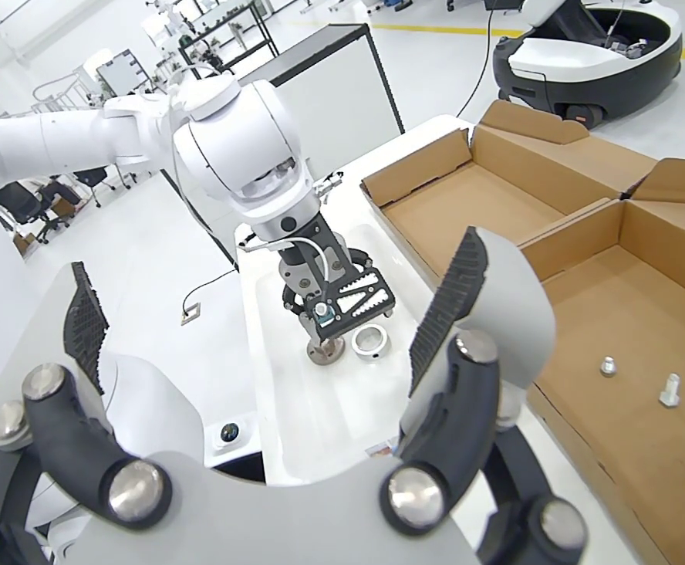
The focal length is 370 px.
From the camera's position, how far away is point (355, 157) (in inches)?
46.85

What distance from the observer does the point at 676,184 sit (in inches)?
17.78

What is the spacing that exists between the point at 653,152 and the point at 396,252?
4.868ft

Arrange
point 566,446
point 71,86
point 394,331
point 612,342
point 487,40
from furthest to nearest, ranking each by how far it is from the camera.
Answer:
point 71,86 > point 487,40 > point 394,331 > point 612,342 > point 566,446

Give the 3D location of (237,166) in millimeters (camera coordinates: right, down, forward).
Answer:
(-95, -100, 307)

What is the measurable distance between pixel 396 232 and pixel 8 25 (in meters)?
7.562

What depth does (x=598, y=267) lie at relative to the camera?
480 mm

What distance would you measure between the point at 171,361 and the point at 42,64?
623.0 centimetres

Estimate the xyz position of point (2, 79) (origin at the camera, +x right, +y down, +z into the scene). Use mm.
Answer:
(-5469, -3231, 4747)

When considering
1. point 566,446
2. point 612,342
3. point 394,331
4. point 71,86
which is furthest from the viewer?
point 71,86

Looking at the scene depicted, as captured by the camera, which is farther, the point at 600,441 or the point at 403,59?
the point at 403,59

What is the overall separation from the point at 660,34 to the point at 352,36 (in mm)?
1433

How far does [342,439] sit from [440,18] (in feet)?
15.071

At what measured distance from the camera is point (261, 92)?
0.295 metres

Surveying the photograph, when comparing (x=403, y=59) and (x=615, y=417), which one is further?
(x=403, y=59)

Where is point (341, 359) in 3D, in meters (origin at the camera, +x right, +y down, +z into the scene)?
(-0.009, 0.106, 0.529)

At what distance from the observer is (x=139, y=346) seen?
213.8cm

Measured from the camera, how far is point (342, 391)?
49.4 centimetres

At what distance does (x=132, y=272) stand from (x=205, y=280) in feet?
3.492

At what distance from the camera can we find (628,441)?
0.356m

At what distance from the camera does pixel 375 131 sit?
1.160 m

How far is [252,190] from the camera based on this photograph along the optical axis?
1.085 feet
